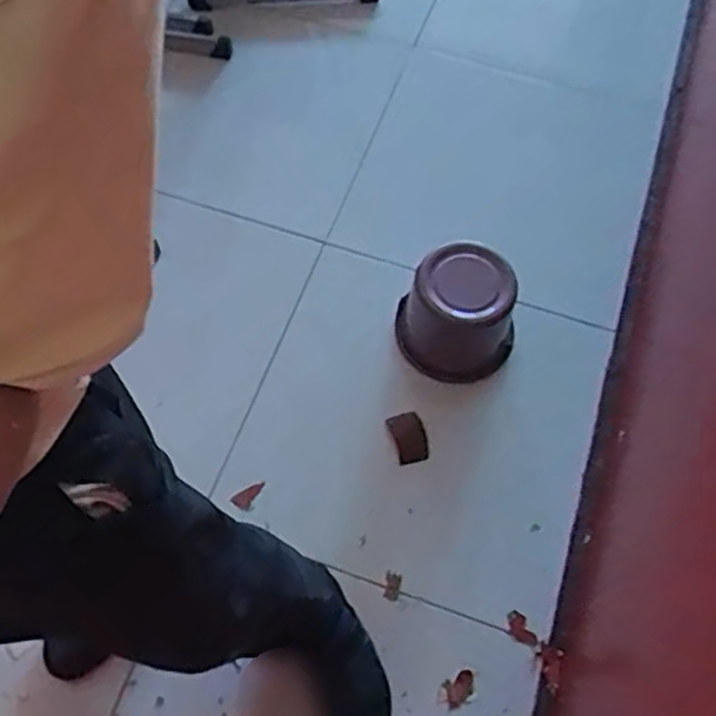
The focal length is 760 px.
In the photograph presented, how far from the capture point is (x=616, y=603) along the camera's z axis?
1274 mm

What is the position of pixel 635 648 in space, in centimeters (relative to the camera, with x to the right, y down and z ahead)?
(44.7, 46.8, 123.4)

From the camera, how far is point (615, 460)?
1.399 m

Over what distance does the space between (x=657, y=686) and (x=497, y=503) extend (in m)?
0.370

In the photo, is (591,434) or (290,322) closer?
(591,434)

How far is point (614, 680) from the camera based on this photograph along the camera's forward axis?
3.946ft

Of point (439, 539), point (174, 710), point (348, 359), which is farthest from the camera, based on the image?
point (348, 359)

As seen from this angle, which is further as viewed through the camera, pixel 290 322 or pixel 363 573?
pixel 290 322

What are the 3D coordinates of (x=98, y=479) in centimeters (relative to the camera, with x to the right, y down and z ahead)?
(-16.4, 7.7, 48.4)

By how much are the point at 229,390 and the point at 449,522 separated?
54.5 cm

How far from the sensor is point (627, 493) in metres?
1.370

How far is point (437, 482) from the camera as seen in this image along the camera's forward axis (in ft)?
4.439

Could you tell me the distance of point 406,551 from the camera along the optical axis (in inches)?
51.05

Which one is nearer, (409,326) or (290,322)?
(409,326)

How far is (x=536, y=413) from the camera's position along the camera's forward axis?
57.04 inches

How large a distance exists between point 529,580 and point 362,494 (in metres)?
0.317

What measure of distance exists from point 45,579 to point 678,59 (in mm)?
1255

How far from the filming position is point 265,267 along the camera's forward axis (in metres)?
1.629

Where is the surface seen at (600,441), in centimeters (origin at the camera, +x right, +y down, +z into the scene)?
(44.5, 15.3, 140.5)

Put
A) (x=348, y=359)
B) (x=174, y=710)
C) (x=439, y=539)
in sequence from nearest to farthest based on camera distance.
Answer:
(x=174, y=710)
(x=439, y=539)
(x=348, y=359)

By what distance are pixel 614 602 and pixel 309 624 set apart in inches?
20.13

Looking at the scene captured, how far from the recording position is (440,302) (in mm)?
1332
